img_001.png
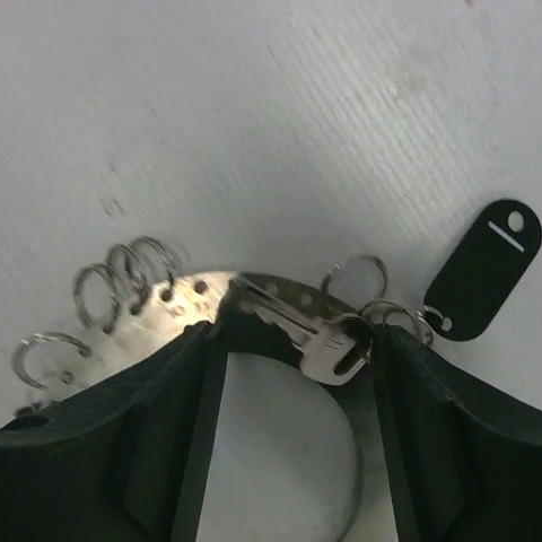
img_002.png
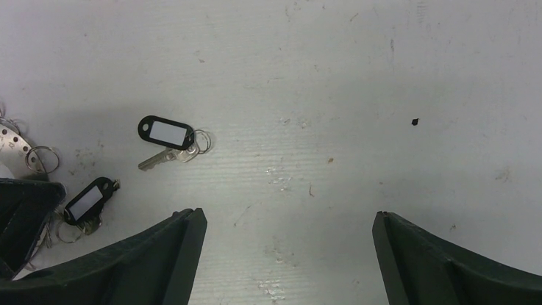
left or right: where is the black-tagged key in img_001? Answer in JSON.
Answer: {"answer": "right"}
